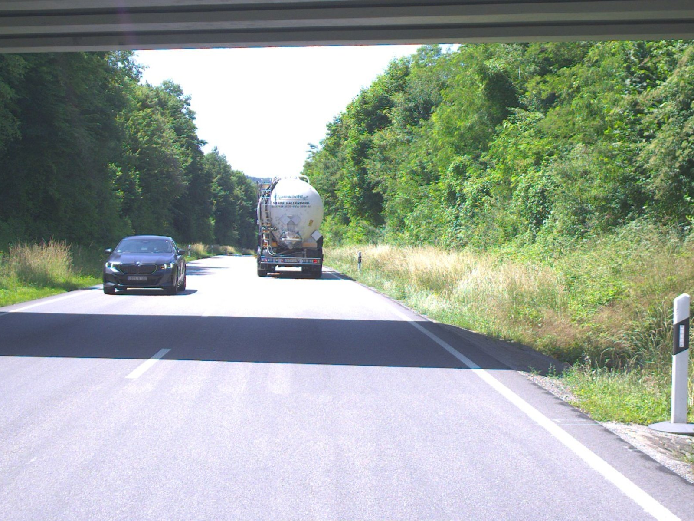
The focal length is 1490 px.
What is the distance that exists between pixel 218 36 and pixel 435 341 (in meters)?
7.62

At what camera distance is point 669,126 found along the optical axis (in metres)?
35.5

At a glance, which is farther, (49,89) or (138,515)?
(49,89)

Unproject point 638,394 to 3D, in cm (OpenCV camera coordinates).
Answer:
(273, 125, 1394)

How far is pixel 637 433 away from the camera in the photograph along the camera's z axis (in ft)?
38.5

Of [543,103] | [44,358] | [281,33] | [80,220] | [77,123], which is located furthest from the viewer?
[80,220]

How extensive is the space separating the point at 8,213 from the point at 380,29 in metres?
33.9

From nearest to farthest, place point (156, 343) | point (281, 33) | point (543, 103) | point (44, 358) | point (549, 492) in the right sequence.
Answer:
point (549, 492) → point (44, 358) → point (156, 343) → point (281, 33) → point (543, 103)

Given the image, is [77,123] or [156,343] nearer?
[156,343]

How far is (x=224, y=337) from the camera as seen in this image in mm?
21829

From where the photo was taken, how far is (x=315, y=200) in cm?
5507

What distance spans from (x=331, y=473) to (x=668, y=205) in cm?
2501

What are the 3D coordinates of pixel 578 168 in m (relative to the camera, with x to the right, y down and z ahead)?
(6.53, -2.57, 41.97)

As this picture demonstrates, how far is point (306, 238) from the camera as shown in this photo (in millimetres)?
54674

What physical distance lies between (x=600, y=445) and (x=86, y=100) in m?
62.7

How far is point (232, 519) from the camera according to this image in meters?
7.92

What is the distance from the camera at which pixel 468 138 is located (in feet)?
208

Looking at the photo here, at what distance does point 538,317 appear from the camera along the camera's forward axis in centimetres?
2745

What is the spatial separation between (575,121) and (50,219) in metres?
31.0

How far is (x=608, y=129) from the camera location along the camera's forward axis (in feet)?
132

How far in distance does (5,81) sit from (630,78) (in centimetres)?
2389

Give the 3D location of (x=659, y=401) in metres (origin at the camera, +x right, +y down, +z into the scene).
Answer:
(2.87, 1.29, 13.64)
